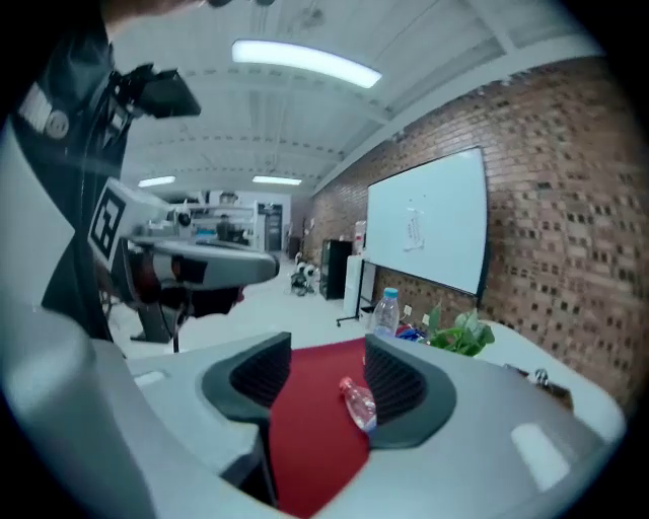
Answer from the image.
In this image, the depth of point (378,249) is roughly 152.3 centimetres.
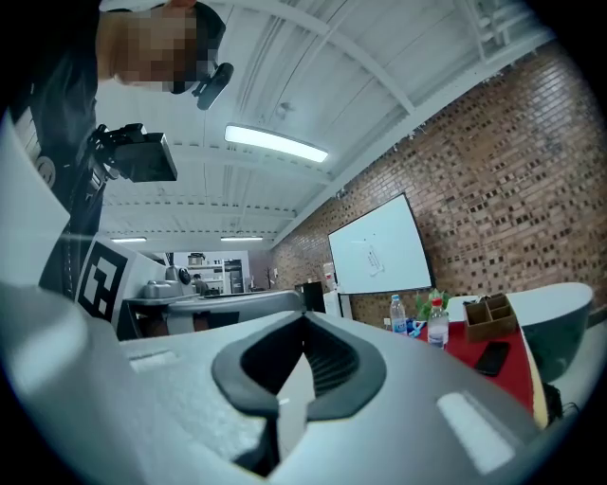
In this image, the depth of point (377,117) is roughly 147.3 centimetres.
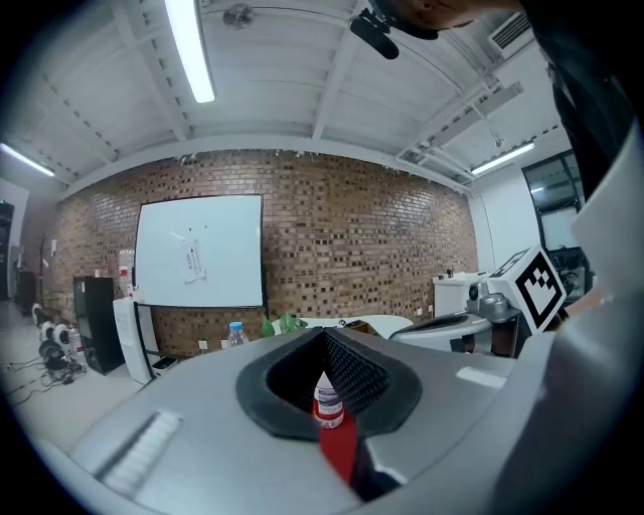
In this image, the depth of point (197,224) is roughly 100.4 centimetres.
